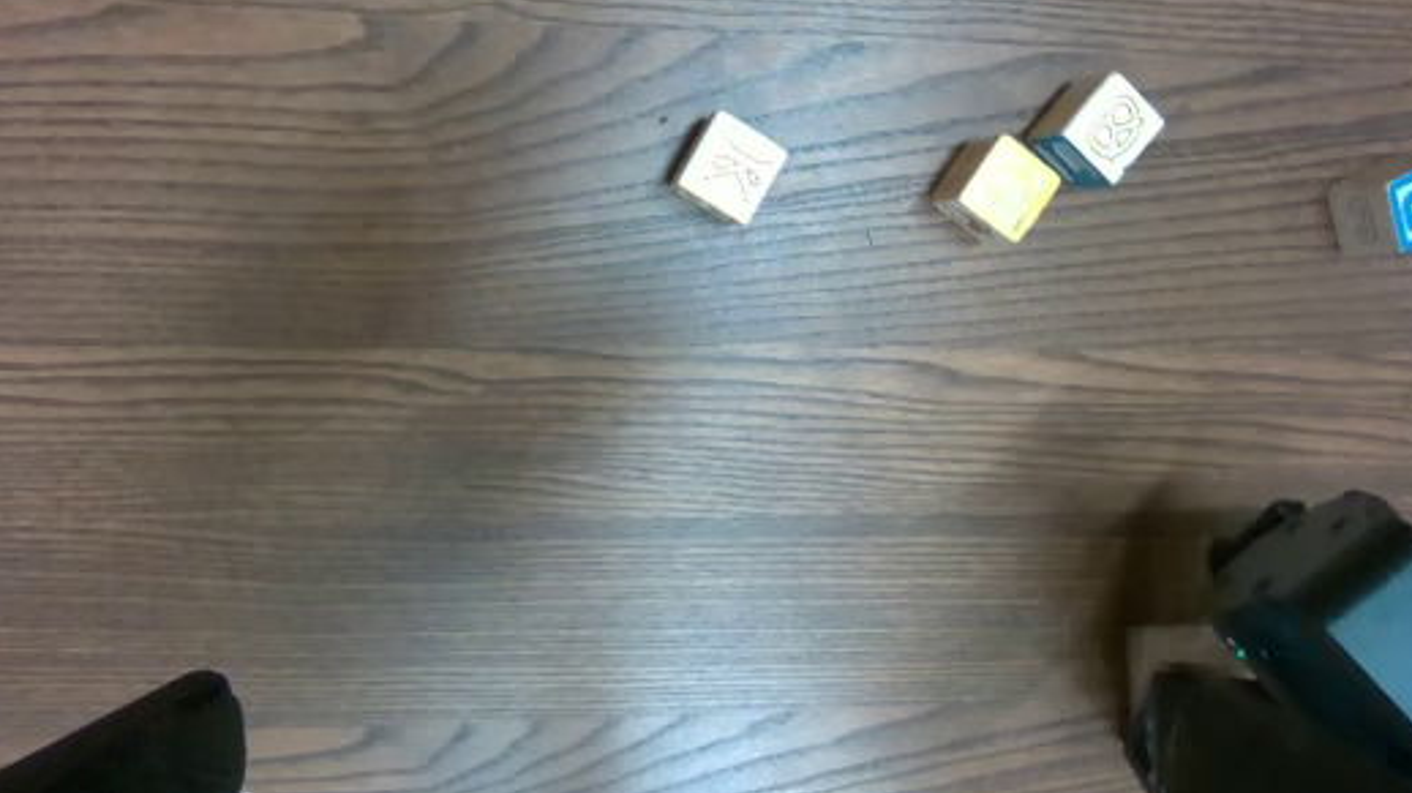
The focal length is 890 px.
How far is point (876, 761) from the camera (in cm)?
40.7
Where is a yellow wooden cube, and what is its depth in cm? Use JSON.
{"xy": [996, 192], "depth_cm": 32.7}
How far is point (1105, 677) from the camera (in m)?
0.41
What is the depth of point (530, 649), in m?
0.38
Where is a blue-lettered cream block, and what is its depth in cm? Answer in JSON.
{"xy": [1402, 205], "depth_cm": 34.7}
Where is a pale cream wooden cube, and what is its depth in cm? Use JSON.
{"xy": [734, 162], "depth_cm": 31.4}
